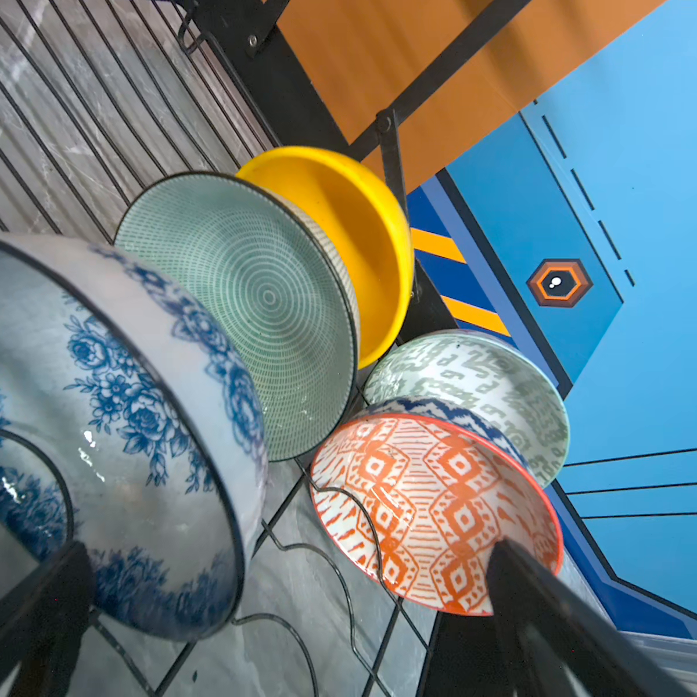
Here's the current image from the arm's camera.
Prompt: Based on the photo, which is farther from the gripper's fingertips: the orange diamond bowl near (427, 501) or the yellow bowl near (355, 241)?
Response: orange diamond bowl

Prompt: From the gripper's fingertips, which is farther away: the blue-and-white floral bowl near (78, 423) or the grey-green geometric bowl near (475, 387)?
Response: grey-green geometric bowl

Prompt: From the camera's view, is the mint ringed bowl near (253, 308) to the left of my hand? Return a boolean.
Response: true

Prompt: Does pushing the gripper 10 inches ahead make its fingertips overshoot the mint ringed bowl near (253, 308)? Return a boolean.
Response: true

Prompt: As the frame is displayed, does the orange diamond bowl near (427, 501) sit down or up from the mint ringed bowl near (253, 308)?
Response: down

